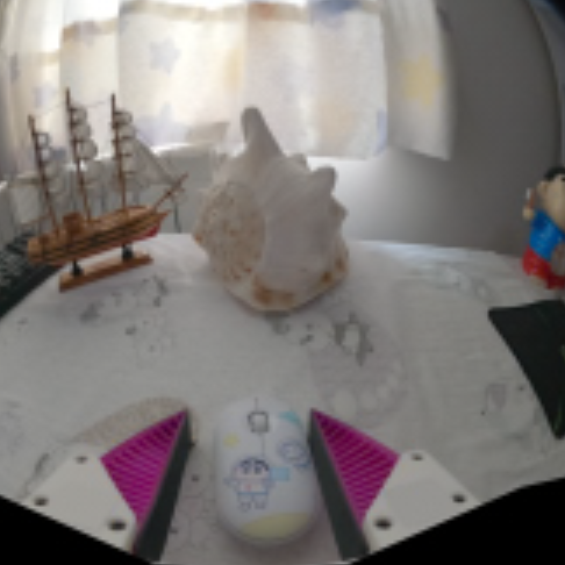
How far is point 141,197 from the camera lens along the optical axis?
349 millimetres

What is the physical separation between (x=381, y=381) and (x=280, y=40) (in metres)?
0.54

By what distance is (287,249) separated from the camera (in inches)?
11.31

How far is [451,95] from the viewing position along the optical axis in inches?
17.14

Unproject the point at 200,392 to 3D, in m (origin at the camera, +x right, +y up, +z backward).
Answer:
(-0.062, -0.084, -0.218)

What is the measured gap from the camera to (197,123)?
561 millimetres

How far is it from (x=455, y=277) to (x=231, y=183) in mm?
323

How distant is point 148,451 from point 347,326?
8.96 inches

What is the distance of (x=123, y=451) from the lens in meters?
0.09

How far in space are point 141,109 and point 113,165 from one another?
0.853ft

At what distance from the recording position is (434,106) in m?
0.47

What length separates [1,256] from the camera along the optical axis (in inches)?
11.97

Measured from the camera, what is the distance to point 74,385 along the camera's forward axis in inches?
8.02

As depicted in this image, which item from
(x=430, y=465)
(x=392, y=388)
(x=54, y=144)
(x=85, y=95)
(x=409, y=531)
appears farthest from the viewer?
(x=54, y=144)

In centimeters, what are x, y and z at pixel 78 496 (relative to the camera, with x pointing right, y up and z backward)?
(-6.1, -6.6, -5.9)

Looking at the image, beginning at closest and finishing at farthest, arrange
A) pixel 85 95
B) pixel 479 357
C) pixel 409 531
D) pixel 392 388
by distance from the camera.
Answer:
1. pixel 409 531
2. pixel 392 388
3. pixel 479 357
4. pixel 85 95

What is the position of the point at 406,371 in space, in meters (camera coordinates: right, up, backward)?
(0.111, -0.076, -0.246)

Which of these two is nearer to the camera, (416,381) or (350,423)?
(350,423)

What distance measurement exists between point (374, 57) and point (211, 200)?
0.38 m

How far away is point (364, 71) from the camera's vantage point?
396 mm

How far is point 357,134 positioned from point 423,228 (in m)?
0.34

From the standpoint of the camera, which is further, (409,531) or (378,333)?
(378,333)

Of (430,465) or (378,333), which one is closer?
(430,465)
